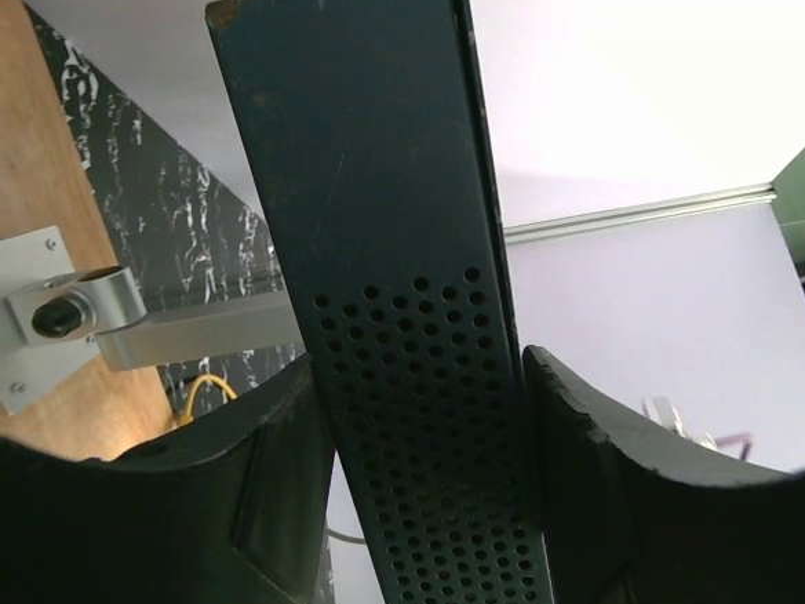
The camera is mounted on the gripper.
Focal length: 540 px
[INFO] fingertip advance needed to reach the wooden board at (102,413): 10.5 centimeters.
[INFO] the wooden board offset left or right of the jaws: 25.7 centimeters left.
